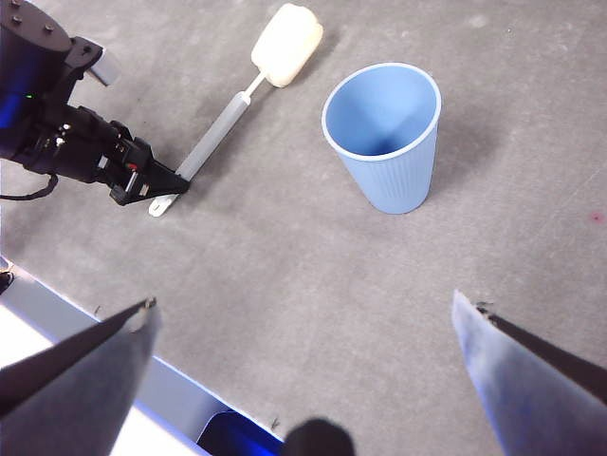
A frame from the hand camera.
**Compute the depth of pixel <410, 248> in camera coordinates.
a. 1.6 inches
b. 3.3 inches
c. 6.8 inches
d. 14.1 inches**
d

**please estimate depth for pixel <460, 204>
a. 14.2 inches
b. 8.9 inches**
a

**What's the 3D distance pixel <486, 215> to pixel <188, 108>?
a. 14.2 inches
b. 4.5 inches
c. 8.0 inches
d. 2.5 inches**
a

**Okay, how far behind pixel <486, 215> does pixel <163, 192> sit?
a. 3.3 inches
b. 7.1 inches**
a

**Let me know the depth of pixel <391, 318>.
a. 37.4 inches
b. 13.3 inches
c. 62.8 inches
d. 22.3 inches**
b

